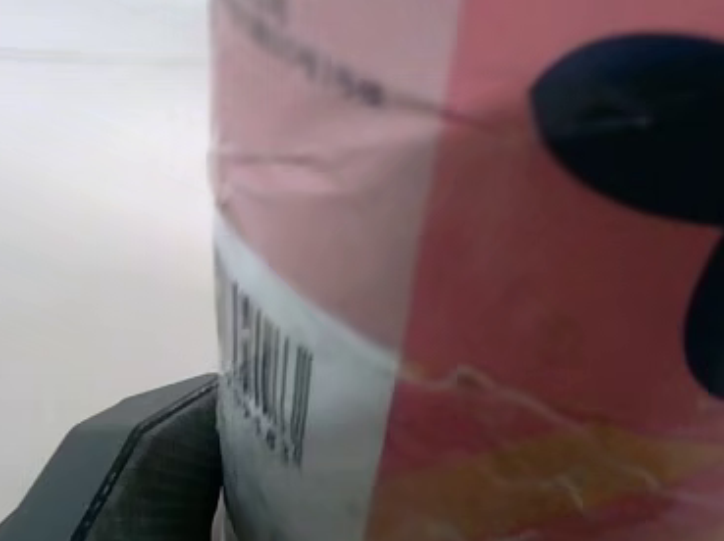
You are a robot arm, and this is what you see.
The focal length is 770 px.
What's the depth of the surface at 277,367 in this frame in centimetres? About 6.2 centimeters from the camera.
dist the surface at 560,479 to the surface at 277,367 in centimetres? It comes to 2.4 centimeters.
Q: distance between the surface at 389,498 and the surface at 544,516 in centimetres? It's about 1.2 centimeters.
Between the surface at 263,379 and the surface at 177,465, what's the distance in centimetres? They're about 2.0 centimeters apart.
